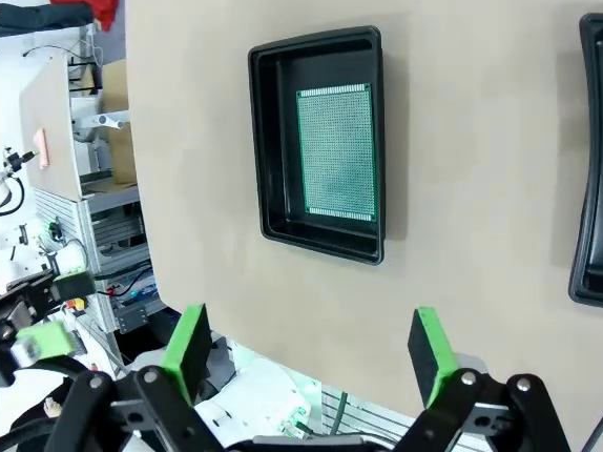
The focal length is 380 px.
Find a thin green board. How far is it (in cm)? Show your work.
Position in the image: (336, 113)
Endpoints: (333, 86), (340, 216)
Apparent size = √((340 − 333)² + (216 − 86)²) = 130 px
Physical size ≈ 12.0 cm
Distance from the camera = focal length × physical size ÷ apparent size = 380 × 12.0 ÷ 130 = 35.1 cm
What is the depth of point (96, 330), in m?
1.534
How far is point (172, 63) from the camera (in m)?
0.459
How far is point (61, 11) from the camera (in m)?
1.993
